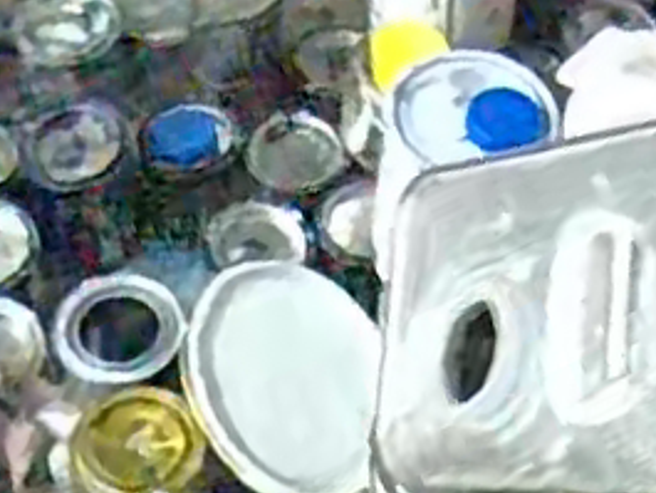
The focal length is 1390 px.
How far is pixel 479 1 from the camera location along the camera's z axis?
92.5 cm

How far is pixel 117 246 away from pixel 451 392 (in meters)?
0.519

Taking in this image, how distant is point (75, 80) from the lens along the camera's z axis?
0.961 m

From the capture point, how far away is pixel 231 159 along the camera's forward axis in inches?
37.23

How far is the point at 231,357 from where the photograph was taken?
2.663ft

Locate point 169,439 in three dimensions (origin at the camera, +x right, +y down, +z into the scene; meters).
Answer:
(-0.088, 0.108, 0.779)

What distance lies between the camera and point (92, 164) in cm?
93.3

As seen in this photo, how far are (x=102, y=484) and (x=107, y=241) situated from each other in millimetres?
201

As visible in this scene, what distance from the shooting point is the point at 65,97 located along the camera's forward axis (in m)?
0.955

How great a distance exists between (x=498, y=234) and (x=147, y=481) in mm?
399

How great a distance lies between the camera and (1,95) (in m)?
0.955

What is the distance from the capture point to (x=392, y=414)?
441 mm

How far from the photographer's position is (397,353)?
1.451ft

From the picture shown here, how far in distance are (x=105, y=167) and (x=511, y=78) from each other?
281 millimetres

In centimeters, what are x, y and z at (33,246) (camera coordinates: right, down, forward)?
(-19.4, 0.0, 93.0)

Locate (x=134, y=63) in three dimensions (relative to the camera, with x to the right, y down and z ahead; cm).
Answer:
(-13.3, -12.7, 97.4)

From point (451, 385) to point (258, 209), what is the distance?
517 mm

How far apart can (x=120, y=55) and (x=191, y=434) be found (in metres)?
0.309
